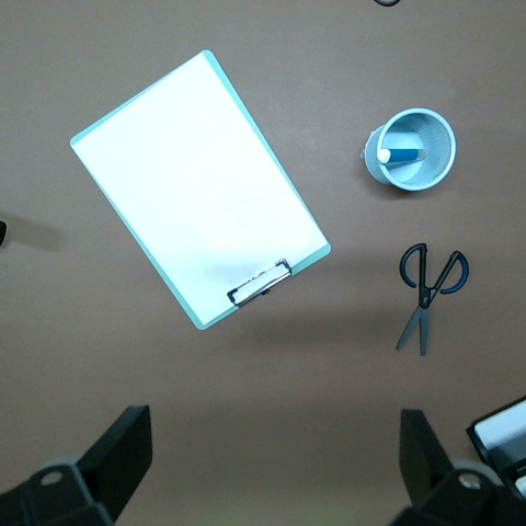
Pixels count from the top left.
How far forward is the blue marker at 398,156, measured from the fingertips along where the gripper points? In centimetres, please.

35.7

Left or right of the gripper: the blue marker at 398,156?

right

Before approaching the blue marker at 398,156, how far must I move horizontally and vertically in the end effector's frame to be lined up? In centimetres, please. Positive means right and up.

[12.2, 14.9]

